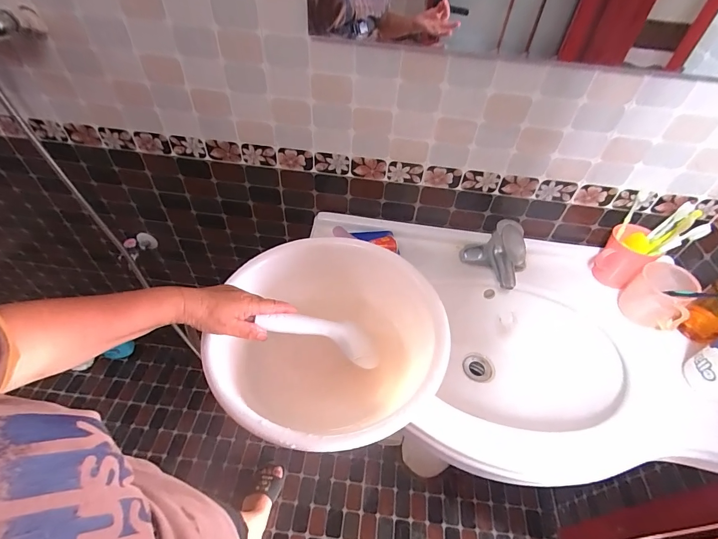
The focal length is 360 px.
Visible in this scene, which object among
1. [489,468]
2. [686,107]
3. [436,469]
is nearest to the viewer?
[489,468]

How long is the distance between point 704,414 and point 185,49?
3.443ft

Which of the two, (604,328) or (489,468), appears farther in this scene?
(604,328)

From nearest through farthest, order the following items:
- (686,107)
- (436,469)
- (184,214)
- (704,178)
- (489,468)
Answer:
(489,468)
(686,107)
(704,178)
(184,214)
(436,469)

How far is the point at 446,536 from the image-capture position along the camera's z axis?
106.2 cm

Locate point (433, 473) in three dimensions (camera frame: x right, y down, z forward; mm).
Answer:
(242, 660, 1175)

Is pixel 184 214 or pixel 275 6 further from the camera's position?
pixel 184 214

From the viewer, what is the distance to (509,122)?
24.60 inches

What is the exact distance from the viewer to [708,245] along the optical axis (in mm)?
710

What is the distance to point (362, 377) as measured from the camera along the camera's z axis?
54.8 centimetres

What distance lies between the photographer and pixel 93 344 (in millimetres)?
399

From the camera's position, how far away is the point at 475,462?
1.672ft

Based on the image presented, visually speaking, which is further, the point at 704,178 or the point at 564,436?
the point at 704,178

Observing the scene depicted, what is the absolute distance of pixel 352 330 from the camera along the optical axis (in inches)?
22.33

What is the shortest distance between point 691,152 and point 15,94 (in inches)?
49.92

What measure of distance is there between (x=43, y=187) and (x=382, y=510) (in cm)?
128.0

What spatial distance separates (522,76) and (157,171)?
75.7 cm

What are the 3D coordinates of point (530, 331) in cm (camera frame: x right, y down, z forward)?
(36.7, 13.2, 77.6)

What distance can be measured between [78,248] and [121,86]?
0.58 m

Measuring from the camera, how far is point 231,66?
62.5 cm

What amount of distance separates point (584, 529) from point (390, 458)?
55.3 cm

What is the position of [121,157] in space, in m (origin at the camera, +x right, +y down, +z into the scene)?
(-0.526, -0.248, 0.805)

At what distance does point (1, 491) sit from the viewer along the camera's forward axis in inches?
6.87
